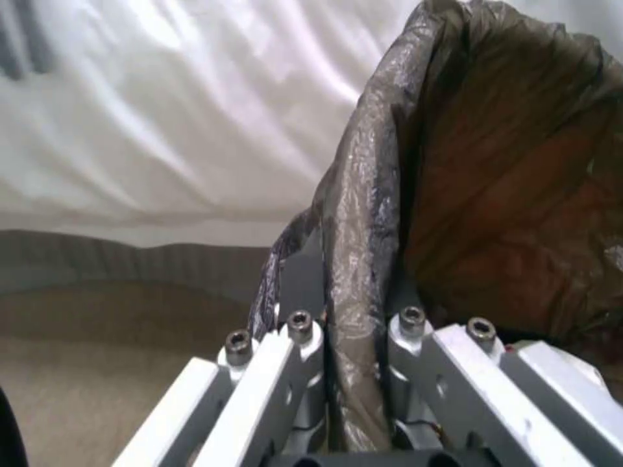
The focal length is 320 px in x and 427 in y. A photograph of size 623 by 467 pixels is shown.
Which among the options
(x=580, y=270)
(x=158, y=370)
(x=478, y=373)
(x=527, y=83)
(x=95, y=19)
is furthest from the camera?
(x=158, y=370)

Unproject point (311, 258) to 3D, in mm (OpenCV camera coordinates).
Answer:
(0, 6, 120)

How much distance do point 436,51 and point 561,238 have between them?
136 mm

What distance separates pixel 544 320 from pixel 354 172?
0.598ft

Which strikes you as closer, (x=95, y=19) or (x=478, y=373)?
(x=478, y=373)

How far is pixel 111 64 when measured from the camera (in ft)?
0.96

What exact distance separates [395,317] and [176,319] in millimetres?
616

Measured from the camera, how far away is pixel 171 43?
0.941ft

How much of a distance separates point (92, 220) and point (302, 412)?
0.38 metres

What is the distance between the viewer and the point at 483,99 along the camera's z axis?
157 mm

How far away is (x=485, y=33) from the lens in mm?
137

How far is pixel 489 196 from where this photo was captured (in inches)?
7.49

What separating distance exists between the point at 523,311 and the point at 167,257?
1.972 ft

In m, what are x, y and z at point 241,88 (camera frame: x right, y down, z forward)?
(-0.067, -0.106, 0.301)

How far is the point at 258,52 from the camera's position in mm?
293

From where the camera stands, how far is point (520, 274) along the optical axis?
209mm

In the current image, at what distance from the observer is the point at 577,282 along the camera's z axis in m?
0.20

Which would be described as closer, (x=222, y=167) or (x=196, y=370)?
(x=196, y=370)

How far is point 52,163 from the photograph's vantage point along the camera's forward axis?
1.084 feet

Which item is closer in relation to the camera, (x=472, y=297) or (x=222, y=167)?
(x=472, y=297)

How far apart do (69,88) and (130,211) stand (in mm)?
107

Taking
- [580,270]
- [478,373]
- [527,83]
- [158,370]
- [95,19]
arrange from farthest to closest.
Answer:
1. [158,370]
2. [95,19]
3. [580,270]
4. [527,83]
5. [478,373]

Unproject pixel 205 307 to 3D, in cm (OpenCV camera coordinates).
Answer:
(-21.7, 11.0, 65.1)
